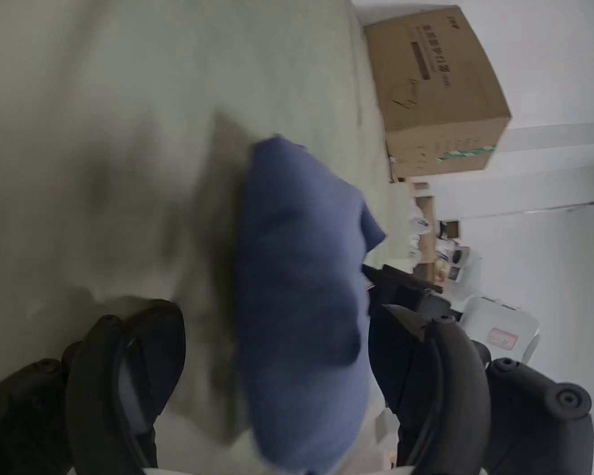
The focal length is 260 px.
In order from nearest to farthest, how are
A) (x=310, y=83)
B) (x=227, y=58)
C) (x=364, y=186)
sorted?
(x=227, y=58)
(x=310, y=83)
(x=364, y=186)

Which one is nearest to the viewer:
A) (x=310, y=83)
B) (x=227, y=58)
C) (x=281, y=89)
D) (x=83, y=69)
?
(x=83, y=69)

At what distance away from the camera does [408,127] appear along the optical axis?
30.68 inches

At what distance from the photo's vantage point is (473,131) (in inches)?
28.87

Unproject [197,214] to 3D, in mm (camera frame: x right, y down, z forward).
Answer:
(-42, -9, 103)

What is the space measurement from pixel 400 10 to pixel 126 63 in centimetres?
126.8

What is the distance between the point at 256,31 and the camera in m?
0.138

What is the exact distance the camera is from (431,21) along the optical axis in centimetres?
73.1

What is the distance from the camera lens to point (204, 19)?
96 millimetres

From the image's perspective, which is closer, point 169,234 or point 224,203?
point 169,234

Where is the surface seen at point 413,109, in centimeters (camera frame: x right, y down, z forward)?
(42.3, -43.5, 77.1)

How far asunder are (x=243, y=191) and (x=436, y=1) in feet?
4.205

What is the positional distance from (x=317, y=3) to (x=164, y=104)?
0.371 meters

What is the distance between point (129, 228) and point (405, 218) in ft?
2.699

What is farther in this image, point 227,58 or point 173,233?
point 227,58

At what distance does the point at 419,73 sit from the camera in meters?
0.763

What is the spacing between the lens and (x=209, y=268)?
0.360 ft

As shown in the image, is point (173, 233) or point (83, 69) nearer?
point (83, 69)

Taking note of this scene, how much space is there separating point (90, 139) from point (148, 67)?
0.041m

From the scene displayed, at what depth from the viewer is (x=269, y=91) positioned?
154mm

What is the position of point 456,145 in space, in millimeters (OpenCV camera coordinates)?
(647, -340, 854)

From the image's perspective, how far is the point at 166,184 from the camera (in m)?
0.088

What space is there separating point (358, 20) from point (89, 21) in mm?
1137
